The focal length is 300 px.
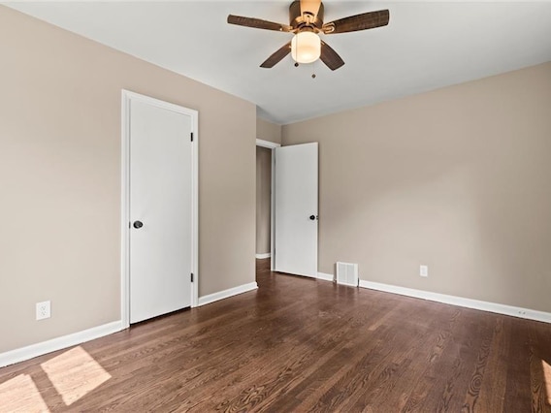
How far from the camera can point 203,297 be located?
138 inches

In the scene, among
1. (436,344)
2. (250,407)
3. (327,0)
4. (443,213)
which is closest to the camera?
(250,407)

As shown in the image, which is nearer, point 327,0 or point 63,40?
point 327,0

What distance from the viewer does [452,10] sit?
2.08 meters

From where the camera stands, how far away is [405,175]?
376 cm

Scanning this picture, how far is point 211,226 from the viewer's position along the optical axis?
3.63 m

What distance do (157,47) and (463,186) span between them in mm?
3416

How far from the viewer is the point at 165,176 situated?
3.15 m

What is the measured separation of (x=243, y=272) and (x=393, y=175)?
234 cm

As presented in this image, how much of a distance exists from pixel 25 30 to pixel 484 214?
4.41 m

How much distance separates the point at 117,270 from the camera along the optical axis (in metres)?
2.81

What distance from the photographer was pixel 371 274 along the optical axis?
405cm

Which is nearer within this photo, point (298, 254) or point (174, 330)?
point (174, 330)

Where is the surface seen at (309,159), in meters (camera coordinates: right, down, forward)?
(0.54, -0.73, 4.67)

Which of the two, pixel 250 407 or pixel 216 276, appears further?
pixel 216 276

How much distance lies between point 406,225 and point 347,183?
1.01 metres

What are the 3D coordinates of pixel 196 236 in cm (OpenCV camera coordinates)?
(-88, 33, 342)

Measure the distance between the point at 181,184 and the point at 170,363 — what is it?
5.79 feet

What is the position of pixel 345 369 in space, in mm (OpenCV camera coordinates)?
(490, 1130, 2070)

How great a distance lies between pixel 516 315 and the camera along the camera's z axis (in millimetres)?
2969

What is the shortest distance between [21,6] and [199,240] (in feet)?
7.88

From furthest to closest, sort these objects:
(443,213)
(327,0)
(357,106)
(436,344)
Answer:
(357,106), (443,213), (436,344), (327,0)

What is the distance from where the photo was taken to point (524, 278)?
9.64 ft
